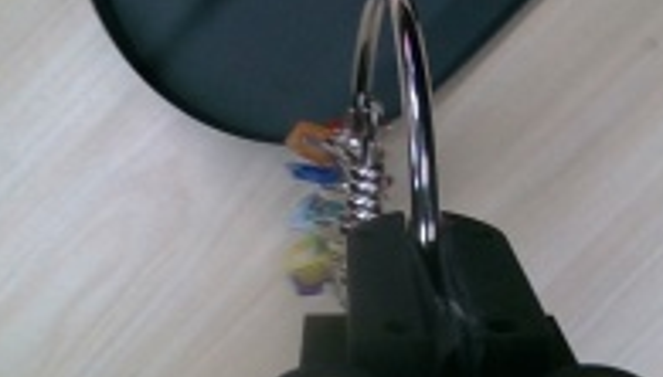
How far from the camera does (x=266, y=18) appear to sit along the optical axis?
0.955 ft

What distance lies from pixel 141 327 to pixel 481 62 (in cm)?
17.5

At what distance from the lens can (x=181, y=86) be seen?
293mm

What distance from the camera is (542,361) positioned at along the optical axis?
0.257 feet

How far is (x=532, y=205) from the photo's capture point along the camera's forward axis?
303 mm

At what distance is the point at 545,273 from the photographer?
306 mm

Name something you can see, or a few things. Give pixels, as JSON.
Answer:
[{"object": "metal key ring", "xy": [413, 103]}]

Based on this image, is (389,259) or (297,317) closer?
(389,259)

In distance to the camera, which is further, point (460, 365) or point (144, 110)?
point (144, 110)

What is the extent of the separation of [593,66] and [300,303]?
6.03 inches

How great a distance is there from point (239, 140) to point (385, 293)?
214 millimetres

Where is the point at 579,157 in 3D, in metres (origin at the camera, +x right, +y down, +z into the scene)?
(0.102, -0.012, 0.301)

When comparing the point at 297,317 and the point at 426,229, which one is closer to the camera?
the point at 426,229

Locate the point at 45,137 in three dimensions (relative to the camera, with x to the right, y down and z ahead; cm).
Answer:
(-11.2, -2.0, 29.4)

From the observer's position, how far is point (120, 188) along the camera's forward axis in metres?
0.297

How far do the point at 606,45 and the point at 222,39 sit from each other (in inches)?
6.02

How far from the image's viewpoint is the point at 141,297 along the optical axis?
0.993 ft

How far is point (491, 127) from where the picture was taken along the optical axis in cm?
29.9
